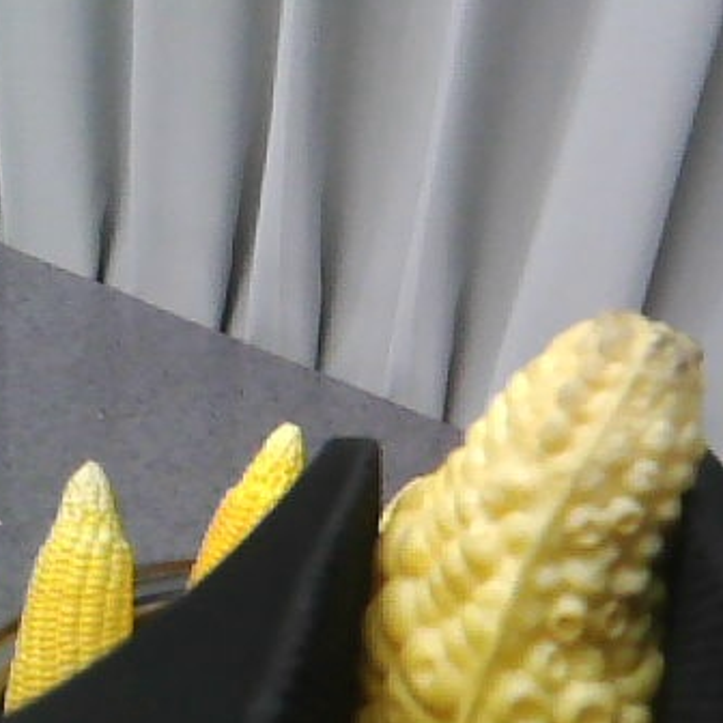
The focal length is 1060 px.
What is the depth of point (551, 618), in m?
0.088
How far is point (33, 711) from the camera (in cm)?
6.7
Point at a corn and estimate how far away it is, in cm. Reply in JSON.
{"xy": [511, 676], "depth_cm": 8.6}
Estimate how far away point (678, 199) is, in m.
0.713
